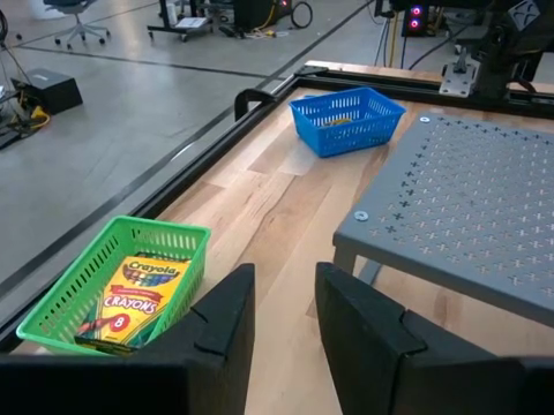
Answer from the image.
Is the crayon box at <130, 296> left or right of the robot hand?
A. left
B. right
A. left
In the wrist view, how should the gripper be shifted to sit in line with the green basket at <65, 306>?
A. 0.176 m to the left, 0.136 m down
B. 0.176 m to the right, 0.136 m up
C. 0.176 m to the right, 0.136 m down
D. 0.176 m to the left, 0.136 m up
A. 0.176 m to the left, 0.136 m down
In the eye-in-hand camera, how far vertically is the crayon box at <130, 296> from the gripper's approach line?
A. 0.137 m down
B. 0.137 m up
A. 0.137 m down
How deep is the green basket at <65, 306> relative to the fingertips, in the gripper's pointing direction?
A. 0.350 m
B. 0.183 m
B. 0.183 m
